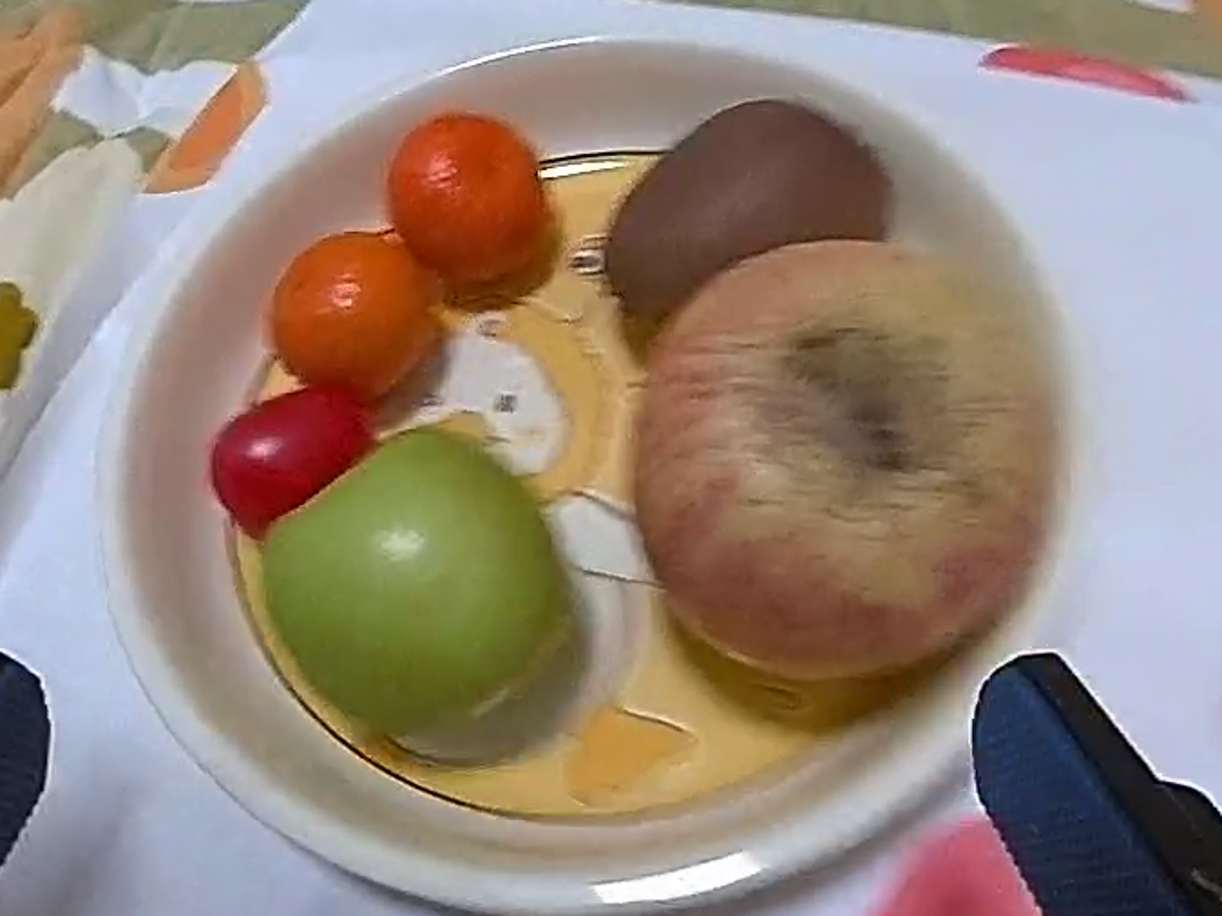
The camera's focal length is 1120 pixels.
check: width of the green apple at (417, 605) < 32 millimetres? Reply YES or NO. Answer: NO
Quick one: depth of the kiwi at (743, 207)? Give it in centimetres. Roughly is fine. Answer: Depth: 22 centimetres.
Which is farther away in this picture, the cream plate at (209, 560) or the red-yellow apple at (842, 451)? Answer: The cream plate is farther.
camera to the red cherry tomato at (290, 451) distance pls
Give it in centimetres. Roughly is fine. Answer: About 22 centimetres from the camera.
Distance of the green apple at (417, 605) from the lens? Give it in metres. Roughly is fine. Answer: Roughly 0.17 metres.
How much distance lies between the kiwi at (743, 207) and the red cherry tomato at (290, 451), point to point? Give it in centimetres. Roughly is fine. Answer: Looks like 10 centimetres.
